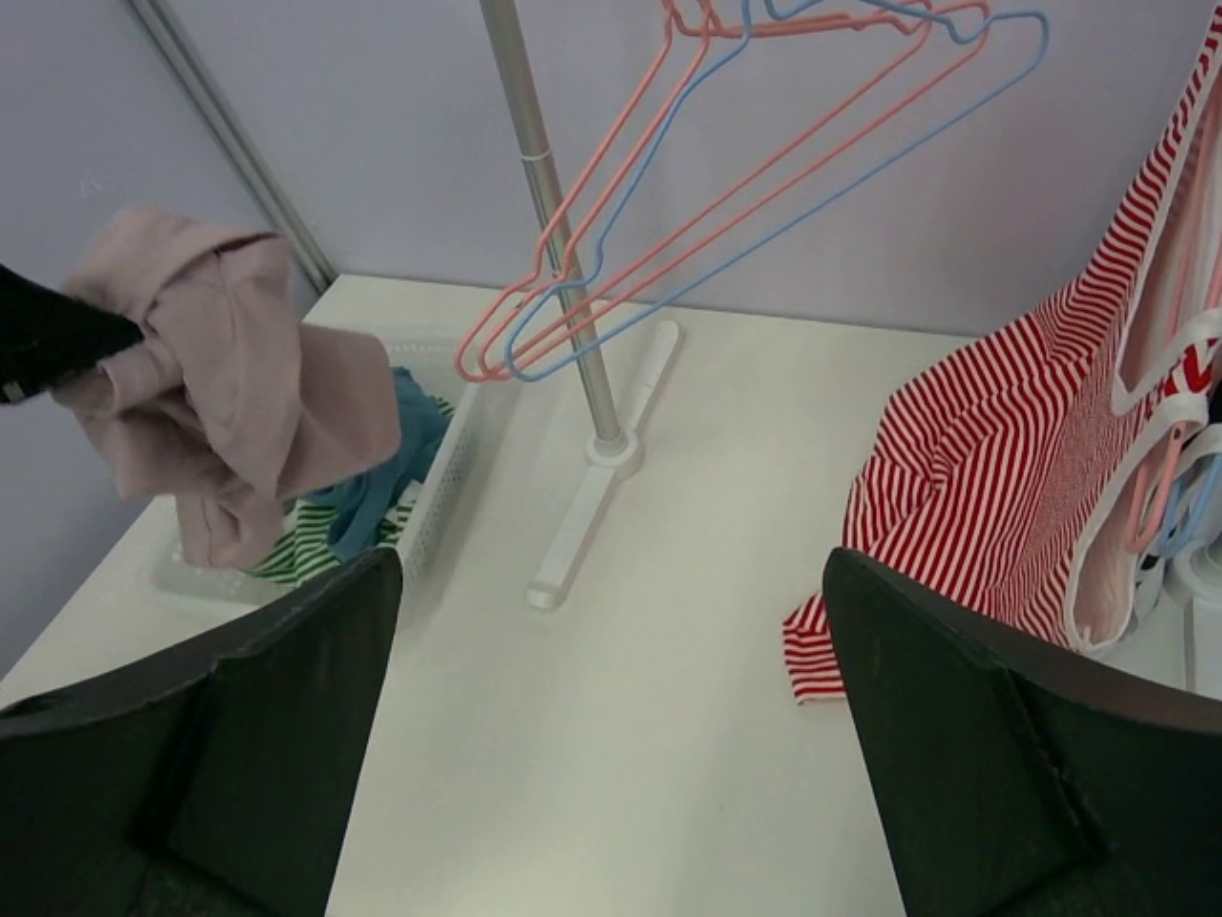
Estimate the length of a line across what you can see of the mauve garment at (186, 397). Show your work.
True span ≈ 14.1 cm
Edges: (111, 468), (287, 304)
Span in the image = sqrt((287 - 111)^2 + (468 - 304)^2) = 241 px
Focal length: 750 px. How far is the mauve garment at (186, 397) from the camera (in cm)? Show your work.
Depth = focal length * true span / span in the image = 750 * 14.1 / 241 = 43.9 cm
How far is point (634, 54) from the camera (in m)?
0.671
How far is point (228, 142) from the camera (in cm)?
92.8
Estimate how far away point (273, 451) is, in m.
0.461
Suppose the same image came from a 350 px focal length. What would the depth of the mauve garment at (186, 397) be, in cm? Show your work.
Depth = focal length * true span / span in the image = 350 * 14.1 / 241 = 20.5 cm
